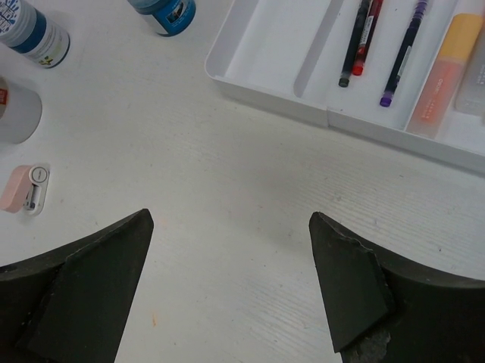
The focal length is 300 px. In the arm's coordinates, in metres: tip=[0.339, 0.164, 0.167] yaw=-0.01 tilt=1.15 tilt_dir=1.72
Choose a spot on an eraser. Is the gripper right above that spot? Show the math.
Eraser: pixel (23, 189)
Going straight down, the gripper lands at: (284, 237)
Error right in the image ≈ -0.324 m
Error up in the image ≈ 0.060 m
Image right, in the arm's axes = (cos(yaw), sin(yaw)) = (cos(-0.01), sin(-0.01)) = (1.000, -0.010)
Image up, in the arm's axes = (-sin(yaw), cos(yaw)) = (0.010, 1.000)
Move = error right × image right + error up × image up = -0.324 × (1.000, -0.010) + 0.060 × (0.010, 1.000) = (-0.323, 0.063) m
Target = tip + move = (0.339, 0.164) + (-0.323, 0.063) = (0.016, 0.227) m
Length of the move = √((-0.323)² + 0.063²) = 0.329 m
Lined up (within 0.02 m)? 0.329 ≥ 0.02, so no
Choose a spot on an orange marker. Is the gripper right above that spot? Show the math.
Orange marker: pixel (443, 72)
Going straight down, the gripper lands at: (284, 237)
Error right in the image ≈ 0.144 m
Error up in the image ≈ 0.134 m
Image right, in the arm's axes = (cos(yaw), sin(yaw)) = (cos(-0.01), sin(-0.01)) = (1.000, -0.010)
Image up, in the arm's axes = (-sin(yaw), cos(yaw)) = (0.010, 1.000)
Move = error right × image right + error up × image up = 0.144 × (1.000, -0.010) + 0.134 × (0.010, 1.000) = (0.145, 0.133) m
Target = tip + move = (0.339, 0.164) + (0.145, 0.133) = (0.484, 0.297) m
Length of the move = √(0.145² + 0.133²) = 0.197 m
Lined up (within 0.02 m)? 0.197 ≥ 0.02, so no
